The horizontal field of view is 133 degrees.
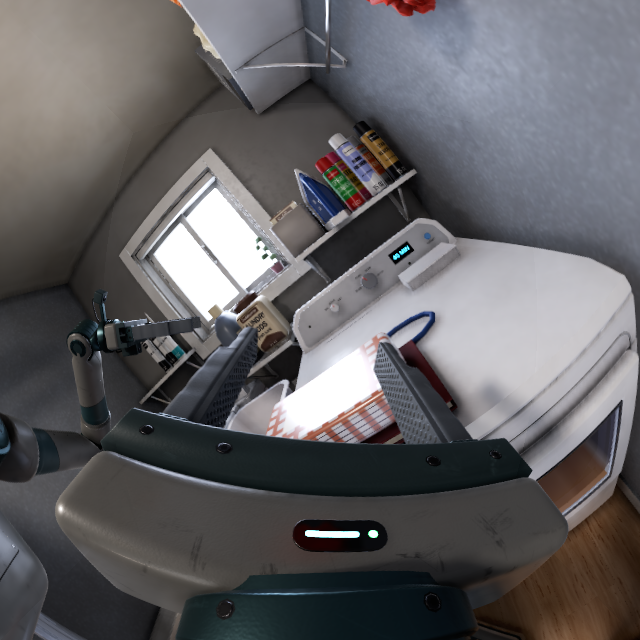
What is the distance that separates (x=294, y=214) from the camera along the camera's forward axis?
0.94m

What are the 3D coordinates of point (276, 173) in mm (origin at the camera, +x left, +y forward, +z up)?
(182, 1036, 612)

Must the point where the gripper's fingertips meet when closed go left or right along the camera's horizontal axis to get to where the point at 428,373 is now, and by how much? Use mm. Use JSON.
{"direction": "right", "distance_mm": 165}

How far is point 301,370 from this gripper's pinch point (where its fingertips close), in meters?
0.65

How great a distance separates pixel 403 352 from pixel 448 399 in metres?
0.17

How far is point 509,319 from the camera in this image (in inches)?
14.51

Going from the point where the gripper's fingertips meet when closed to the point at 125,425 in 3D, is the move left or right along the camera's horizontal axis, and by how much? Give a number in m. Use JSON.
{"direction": "left", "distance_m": 0.055}

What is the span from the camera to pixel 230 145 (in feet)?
3.26

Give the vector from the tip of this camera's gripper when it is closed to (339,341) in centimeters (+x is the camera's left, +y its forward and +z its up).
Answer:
(-6.0, 61.7, -4.2)

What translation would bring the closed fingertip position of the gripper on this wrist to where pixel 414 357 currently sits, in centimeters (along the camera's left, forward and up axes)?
(-16.3, 24.2, -4.1)

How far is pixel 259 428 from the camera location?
868 millimetres

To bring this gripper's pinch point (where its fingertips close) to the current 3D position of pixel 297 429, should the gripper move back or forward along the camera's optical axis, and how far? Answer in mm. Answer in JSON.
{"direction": "forward", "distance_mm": 186}

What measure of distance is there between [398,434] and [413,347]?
7.31 inches

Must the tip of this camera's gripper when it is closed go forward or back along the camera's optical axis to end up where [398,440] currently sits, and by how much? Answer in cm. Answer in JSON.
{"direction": "forward", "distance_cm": 13.7}

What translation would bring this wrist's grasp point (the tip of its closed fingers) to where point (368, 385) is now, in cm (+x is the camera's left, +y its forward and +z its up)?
(-6.8, 15.7, -6.6)

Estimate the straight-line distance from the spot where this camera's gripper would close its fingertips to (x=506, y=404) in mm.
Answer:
269

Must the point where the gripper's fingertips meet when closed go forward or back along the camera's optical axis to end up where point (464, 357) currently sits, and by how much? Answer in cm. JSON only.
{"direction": "forward", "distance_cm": 18.0}

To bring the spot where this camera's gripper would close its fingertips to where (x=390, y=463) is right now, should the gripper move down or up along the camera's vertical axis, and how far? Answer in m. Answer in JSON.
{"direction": "down", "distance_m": 0.017}

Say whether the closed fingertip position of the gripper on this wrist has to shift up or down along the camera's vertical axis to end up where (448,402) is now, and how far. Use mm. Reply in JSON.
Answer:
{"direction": "down", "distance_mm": 85}
